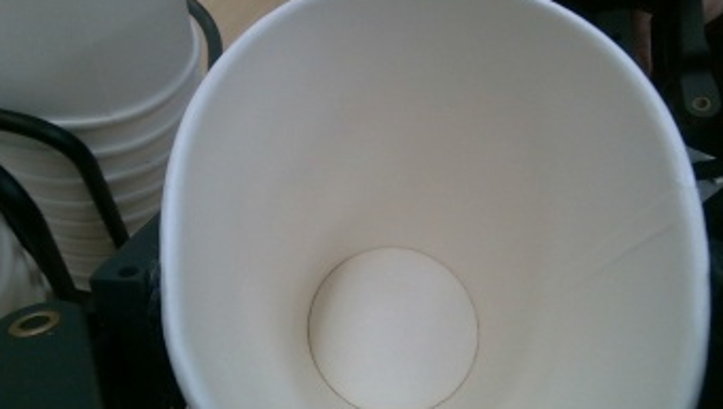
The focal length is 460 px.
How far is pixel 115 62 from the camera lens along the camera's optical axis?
14.0 centimetres

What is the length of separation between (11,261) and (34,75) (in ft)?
0.175

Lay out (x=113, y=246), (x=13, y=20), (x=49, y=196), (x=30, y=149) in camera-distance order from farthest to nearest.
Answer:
(x=113, y=246)
(x=49, y=196)
(x=30, y=149)
(x=13, y=20)

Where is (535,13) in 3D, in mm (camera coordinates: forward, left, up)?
(78, -30, 32)

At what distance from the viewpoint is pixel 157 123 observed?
0.166m

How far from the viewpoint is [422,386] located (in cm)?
12.9

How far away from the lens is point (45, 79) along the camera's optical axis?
13.2 centimetres

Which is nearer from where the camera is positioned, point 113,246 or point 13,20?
point 13,20

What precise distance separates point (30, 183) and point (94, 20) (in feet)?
0.227

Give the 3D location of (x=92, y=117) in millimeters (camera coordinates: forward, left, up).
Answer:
(145, 86, 28)

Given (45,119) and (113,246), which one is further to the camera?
(113,246)

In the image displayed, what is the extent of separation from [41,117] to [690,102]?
0.205 meters

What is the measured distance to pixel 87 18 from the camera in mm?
128

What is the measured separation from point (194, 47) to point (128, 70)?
0.035 metres

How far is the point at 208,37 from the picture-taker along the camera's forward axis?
0.637 ft

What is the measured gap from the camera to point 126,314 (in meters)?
0.068

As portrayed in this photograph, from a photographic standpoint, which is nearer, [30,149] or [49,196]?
[30,149]

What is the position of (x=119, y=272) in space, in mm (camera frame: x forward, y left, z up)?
(68, 36, -10)

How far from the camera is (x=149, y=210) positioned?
0.191 metres

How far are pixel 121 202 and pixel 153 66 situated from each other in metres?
0.057

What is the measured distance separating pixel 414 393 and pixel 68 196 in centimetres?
14.0

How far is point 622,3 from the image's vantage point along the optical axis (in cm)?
16.6

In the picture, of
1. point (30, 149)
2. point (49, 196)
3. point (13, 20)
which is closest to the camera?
point (13, 20)
